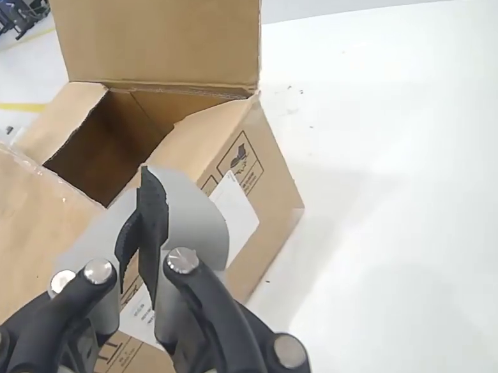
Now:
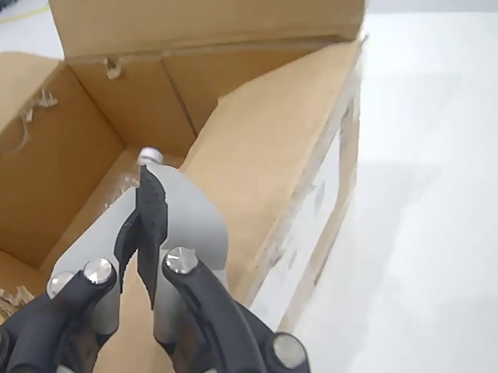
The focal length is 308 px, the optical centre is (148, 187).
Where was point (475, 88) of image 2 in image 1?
[462, 76]
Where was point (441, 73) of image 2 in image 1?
[430, 62]
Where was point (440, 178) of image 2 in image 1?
[421, 164]
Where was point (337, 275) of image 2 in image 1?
[319, 257]
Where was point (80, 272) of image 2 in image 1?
on the gripper
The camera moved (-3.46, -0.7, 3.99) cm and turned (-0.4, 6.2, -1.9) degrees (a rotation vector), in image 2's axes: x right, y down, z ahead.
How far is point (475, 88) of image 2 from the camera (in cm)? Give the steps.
Same point in image 1: (462, 76)
Lens distortion: too large to triangulate
Depth by eye ≈ 27.1 cm
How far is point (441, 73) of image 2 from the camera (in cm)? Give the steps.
Same point in image 1: (430, 62)
Lens distortion: too large to triangulate
Depth by eye ≈ 29.6 cm
